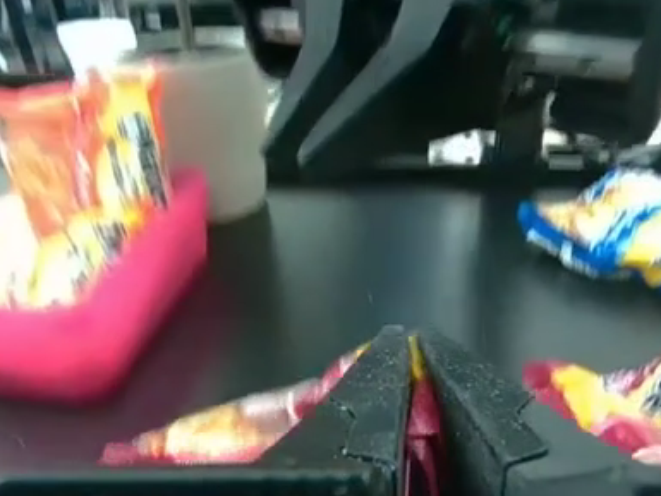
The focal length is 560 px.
camera-to-point (306, 18) distance ... 21.1 cm.
point (33, 151) distance from point (557, 91) ... 33.8 cm.
depth at point (74, 201) ... 38.0 cm.
further back: point (253, 235) or point (11, 308) ... Point (253, 235).
point (266, 9) range from camera ... 25.7 cm.
